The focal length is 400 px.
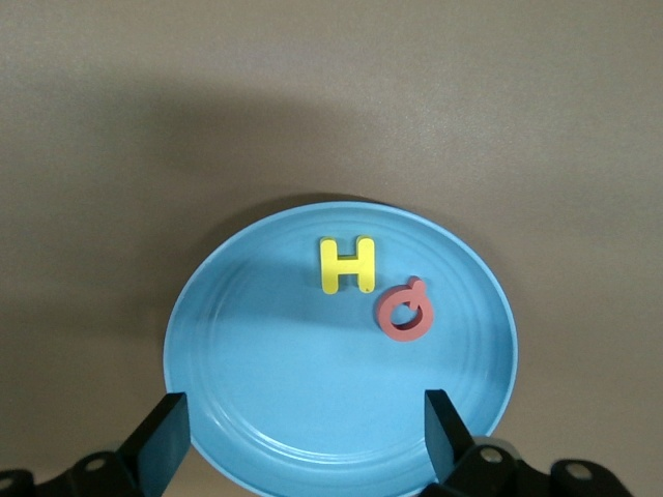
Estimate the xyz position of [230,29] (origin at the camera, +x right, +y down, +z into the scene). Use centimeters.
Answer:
(-5.1, -10.8, 19.5)

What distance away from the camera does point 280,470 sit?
25.2cm

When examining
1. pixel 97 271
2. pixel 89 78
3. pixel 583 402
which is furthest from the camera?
pixel 583 402

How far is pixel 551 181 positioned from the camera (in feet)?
0.728

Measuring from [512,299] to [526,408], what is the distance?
8.1cm

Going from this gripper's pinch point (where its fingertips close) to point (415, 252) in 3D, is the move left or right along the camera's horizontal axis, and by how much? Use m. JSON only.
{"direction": "right", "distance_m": 0.056}

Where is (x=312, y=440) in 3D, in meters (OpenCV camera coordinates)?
(-0.014, 0.122, 0.256)

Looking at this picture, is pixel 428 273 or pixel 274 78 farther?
pixel 428 273

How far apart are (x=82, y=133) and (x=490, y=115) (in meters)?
0.213

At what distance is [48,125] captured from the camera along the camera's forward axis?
20.4 centimetres

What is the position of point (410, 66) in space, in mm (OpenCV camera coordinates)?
(39, -93, 203)

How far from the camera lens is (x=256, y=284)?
0.227 meters

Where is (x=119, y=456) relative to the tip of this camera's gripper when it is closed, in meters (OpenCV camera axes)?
(-0.048, -0.003, -0.054)

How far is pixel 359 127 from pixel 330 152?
0.065 feet

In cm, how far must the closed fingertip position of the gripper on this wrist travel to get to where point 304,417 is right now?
10.0

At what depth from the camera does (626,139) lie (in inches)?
8.53

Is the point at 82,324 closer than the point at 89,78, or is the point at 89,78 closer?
the point at 89,78

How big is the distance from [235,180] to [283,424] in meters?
0.153

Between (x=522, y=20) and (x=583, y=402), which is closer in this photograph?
(x=522, y=20)

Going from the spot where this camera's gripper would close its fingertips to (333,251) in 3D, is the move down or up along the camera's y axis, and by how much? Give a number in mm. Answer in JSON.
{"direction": "up", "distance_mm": 59}

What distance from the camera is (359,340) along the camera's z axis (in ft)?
0.786

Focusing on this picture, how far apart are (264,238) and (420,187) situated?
89mm

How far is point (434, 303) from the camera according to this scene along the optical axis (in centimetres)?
23.3

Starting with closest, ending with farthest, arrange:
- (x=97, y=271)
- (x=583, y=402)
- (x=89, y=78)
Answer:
(x=89, y=78) < (x=97, y=271) < (x=583, y=402)

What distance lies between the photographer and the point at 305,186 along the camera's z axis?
0.218m

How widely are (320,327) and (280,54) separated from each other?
0.149 m

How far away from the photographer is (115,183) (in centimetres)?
21.3
